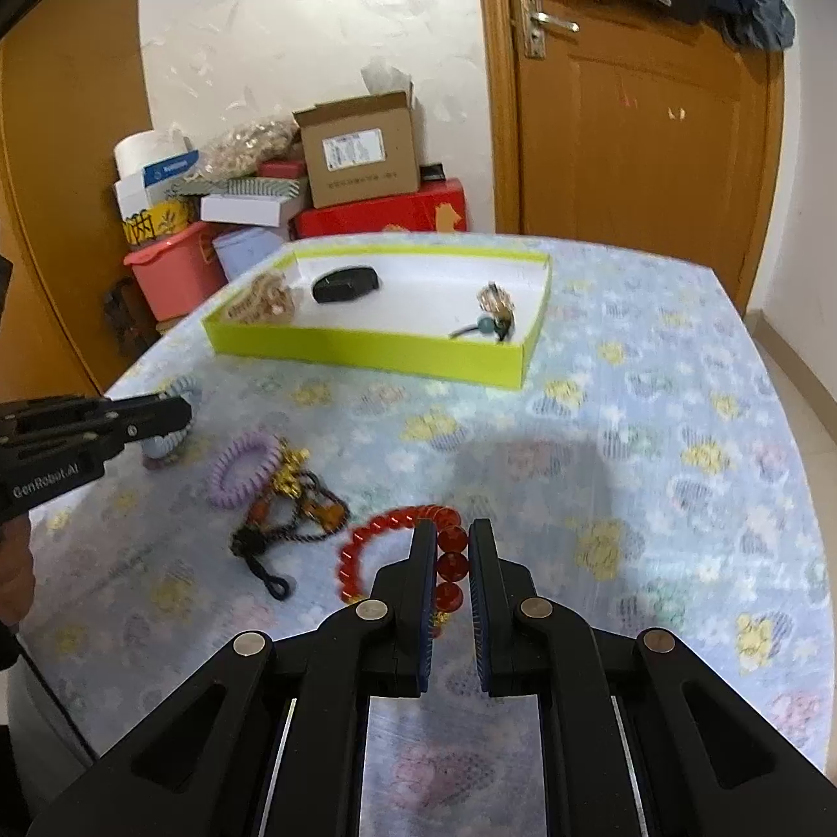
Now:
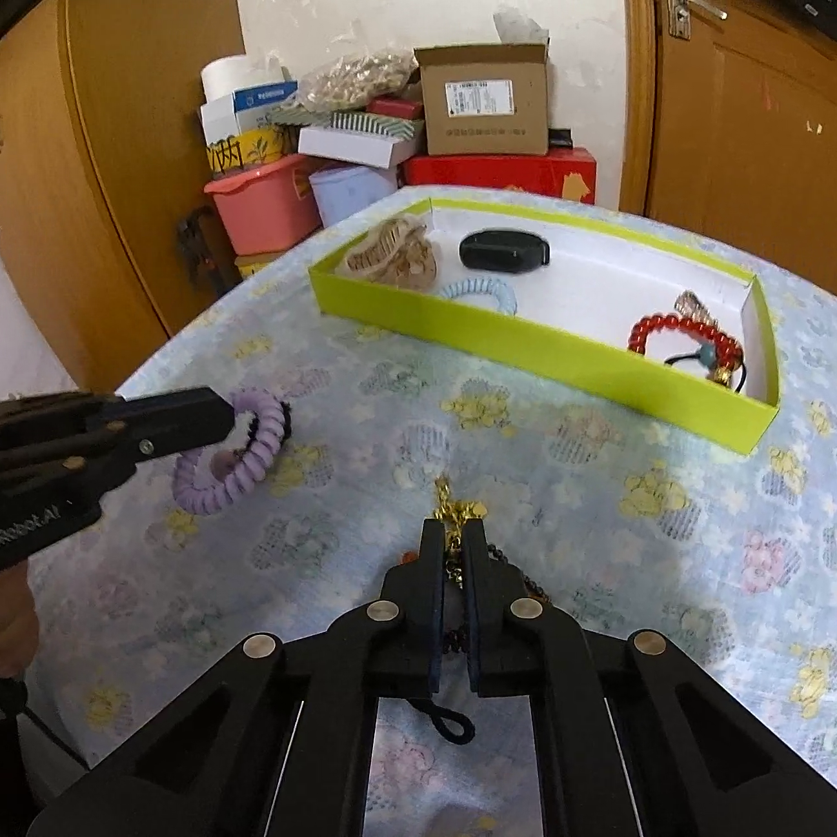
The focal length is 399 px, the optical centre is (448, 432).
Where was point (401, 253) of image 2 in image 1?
[264, 300]
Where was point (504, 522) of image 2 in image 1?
[320, 459]
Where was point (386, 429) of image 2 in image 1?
[252, 418]
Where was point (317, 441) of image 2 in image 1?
[209, 434]
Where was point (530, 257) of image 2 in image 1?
[360, 286]
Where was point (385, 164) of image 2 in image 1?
[275, 222]
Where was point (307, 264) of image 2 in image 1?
[202, 319]
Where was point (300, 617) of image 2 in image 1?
[196, 537]
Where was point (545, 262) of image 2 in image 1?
[375, 286]
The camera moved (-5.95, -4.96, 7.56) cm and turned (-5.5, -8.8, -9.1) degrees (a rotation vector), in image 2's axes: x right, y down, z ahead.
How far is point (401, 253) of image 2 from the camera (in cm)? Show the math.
Same point in image 1: (264, 300)
Lens distortion: too large to triangulate
Estimated depth: about 23.1 cm
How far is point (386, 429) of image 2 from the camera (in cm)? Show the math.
Same point in image 1: (252, 418)
Lens distortion: too large to triangulate
Estimated depth: about 18.2 cm
